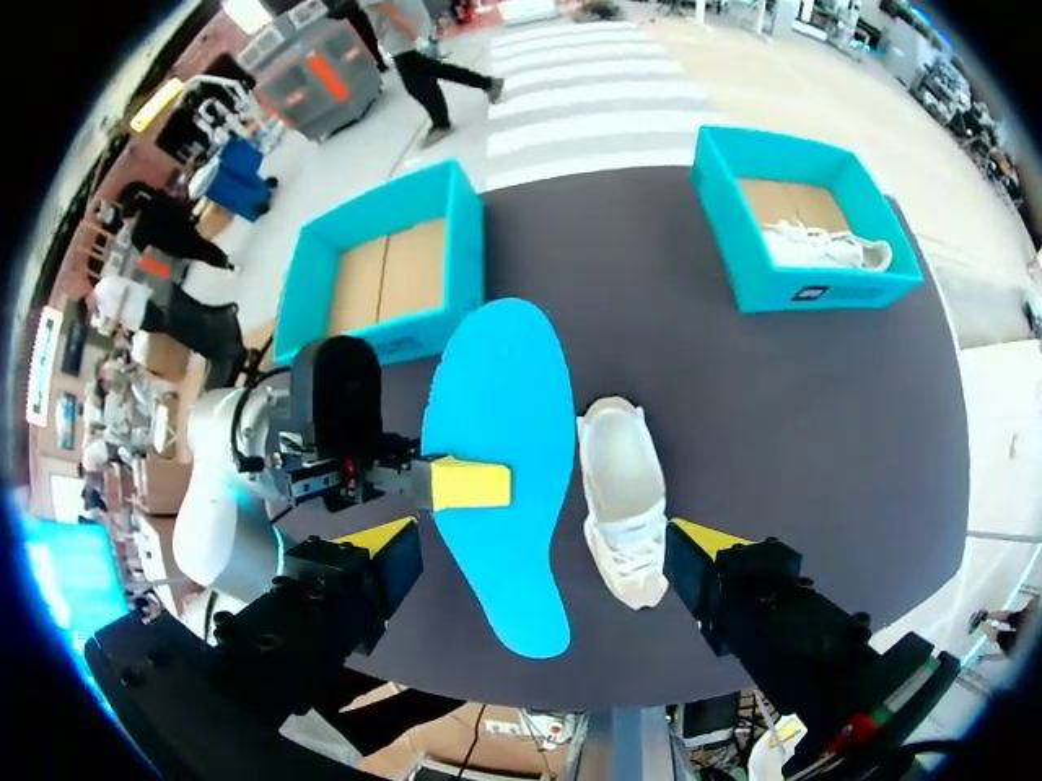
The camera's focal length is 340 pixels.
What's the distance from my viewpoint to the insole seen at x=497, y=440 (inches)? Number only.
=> 7.0
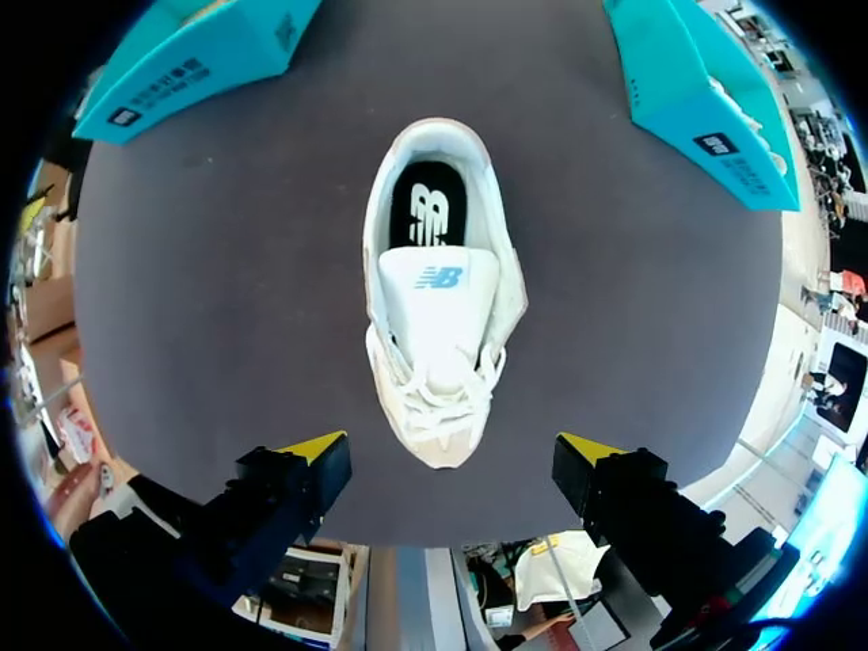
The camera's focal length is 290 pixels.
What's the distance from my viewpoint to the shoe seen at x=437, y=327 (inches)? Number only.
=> 6.9
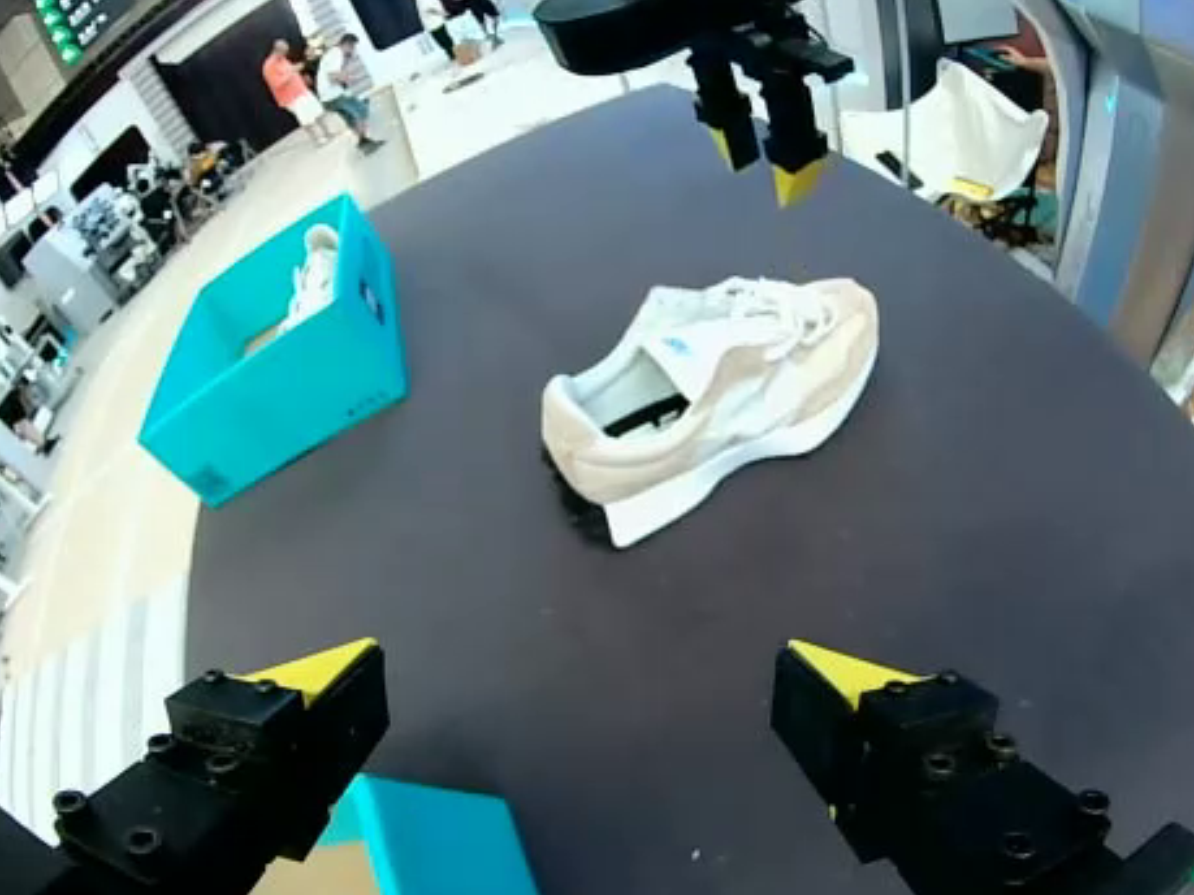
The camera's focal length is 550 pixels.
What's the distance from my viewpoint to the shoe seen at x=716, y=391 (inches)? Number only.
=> 12.8
